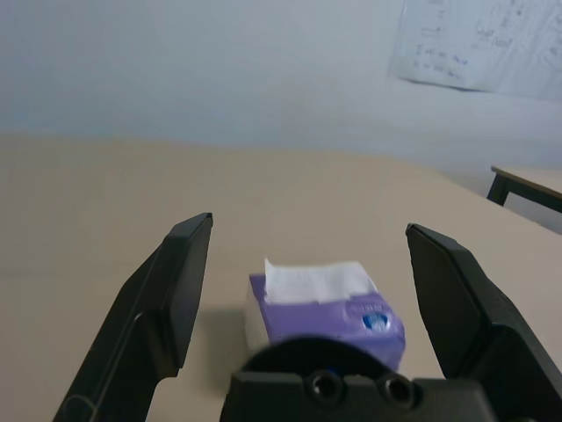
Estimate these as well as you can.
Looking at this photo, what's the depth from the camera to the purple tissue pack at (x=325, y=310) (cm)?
27.6cm
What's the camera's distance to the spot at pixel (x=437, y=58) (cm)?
104.6cm
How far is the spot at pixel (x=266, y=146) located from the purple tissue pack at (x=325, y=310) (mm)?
809mm
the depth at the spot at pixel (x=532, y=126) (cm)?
122.9cm
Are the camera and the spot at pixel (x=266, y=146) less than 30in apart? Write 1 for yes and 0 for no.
0
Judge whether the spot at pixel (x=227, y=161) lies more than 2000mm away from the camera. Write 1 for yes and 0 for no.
0
